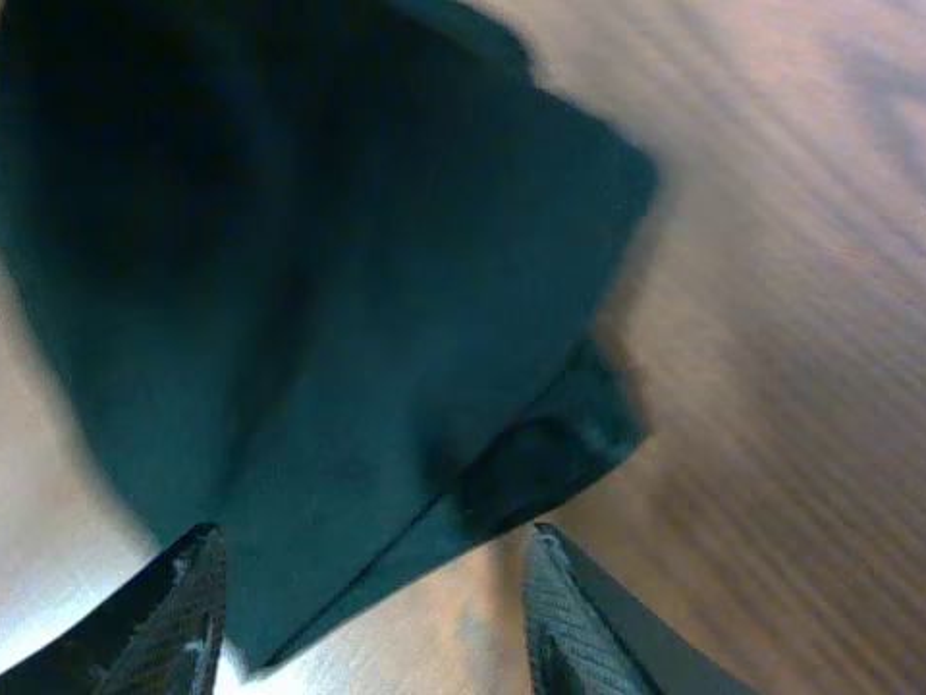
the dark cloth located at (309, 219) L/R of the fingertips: Left
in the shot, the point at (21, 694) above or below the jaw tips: Below
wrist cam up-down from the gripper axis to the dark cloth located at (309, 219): Up 0.8 in
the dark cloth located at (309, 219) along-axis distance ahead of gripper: 5.8 in
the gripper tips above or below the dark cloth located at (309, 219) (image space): Below
